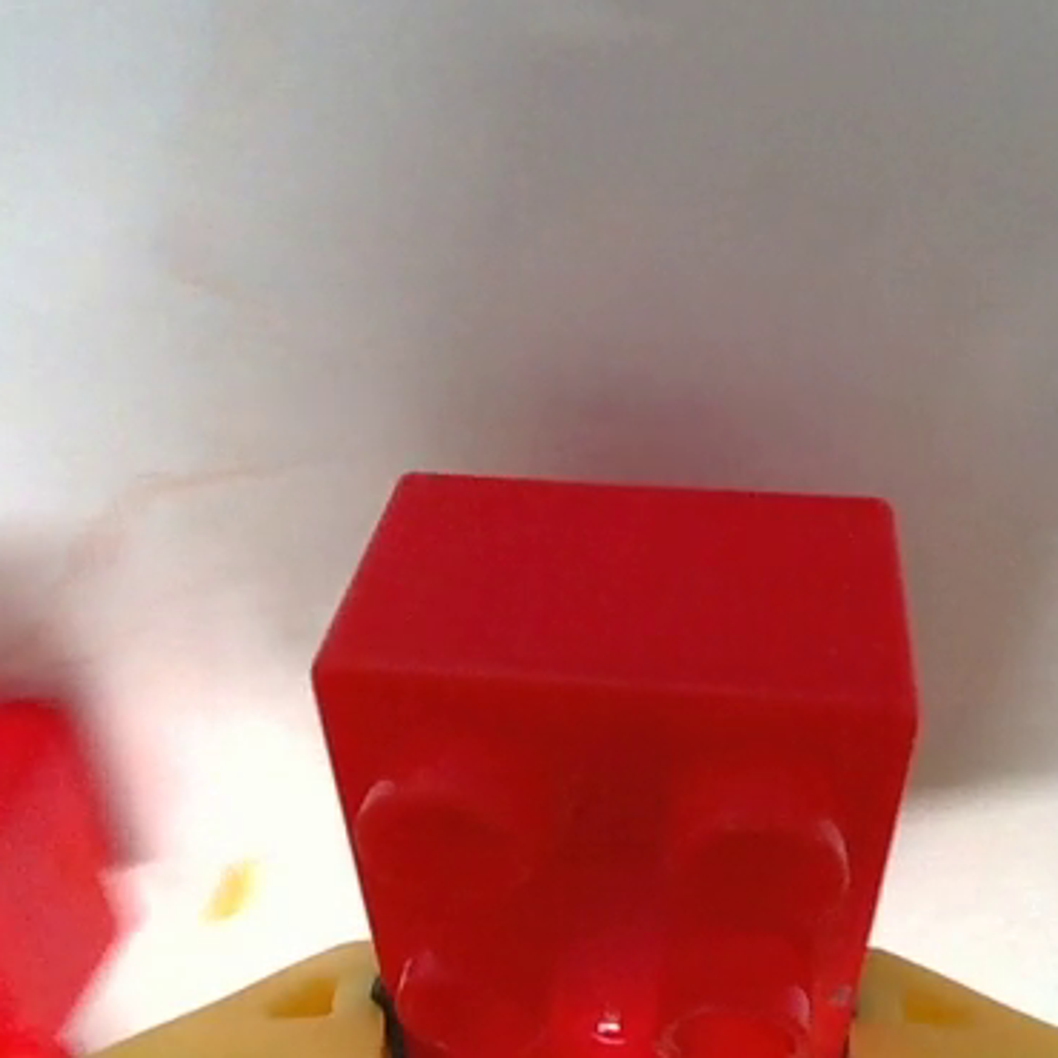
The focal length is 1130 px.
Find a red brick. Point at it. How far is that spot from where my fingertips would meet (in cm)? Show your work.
Where the fingertips would meet: at (619, 1013), depth: about 9.4 cm
Red brick: at (619, 756), depth: about 6.3 cm
Ahead = object depth - fingertip depth = 6.3 - 9.4 = -3.1 cm
Right of the fingertips: about 0.0 cm
Down from the fingertips: about -2.5 cm
Total distance = sqrt(ahead^2 + right^2 + down^2) = sqrt((-3.1)^2 + 0.0^2 + (-2.5)^2) = 4.0 cm
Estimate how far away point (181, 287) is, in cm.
8.4
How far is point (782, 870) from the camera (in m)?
0.062
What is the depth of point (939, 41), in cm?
6.6
